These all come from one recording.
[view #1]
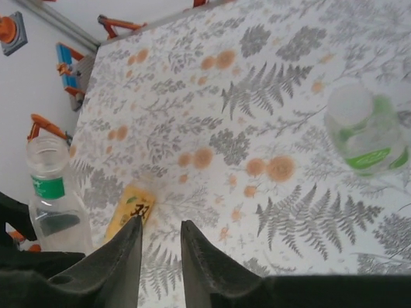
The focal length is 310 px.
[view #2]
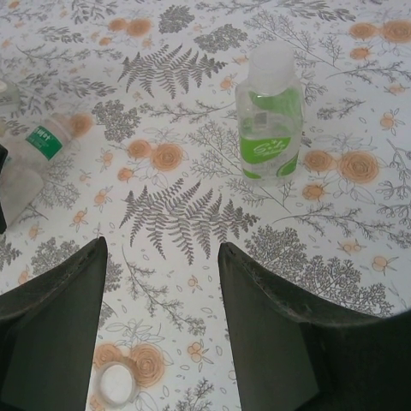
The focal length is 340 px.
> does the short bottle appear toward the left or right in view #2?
right
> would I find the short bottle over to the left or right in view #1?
left
